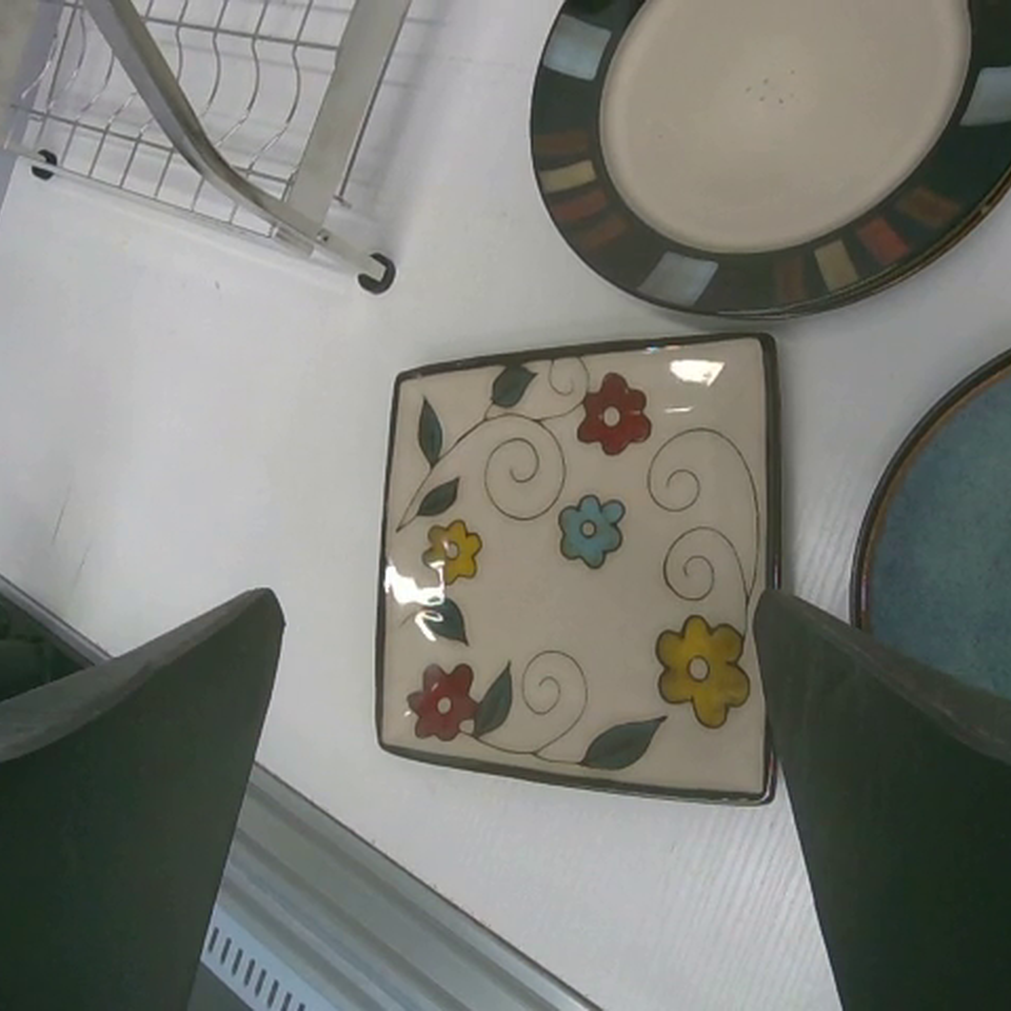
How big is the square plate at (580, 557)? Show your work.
True size: about 21.4 cm
Edges: (572, 783), (586, 347)
Size in the image = sqrt((586 - 572)^2 + (783 - 347)^2) = 436 px
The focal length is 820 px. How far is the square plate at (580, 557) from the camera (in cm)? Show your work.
Depth = focal length * true size / size in the image = 820 * 21.4 / 436 = 40.2 cm
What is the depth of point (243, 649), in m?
0.132
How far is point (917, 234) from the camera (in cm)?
32.0
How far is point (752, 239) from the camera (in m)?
0.361
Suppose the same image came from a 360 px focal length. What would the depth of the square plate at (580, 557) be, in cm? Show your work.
Depth = focal length * true size / size in the image = 360 * 21.4 / 436 = 17.7 cm
